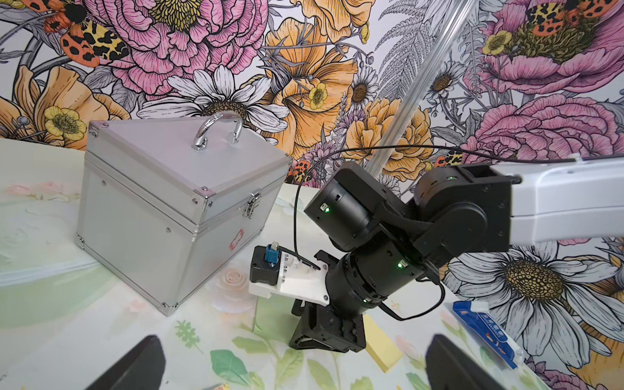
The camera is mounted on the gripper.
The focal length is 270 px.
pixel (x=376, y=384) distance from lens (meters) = 0.38
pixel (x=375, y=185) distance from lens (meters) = 0.27
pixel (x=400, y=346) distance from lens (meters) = 0.46
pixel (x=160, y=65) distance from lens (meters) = 0.50
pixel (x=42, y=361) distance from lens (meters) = 0.23
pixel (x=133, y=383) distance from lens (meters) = 0.08
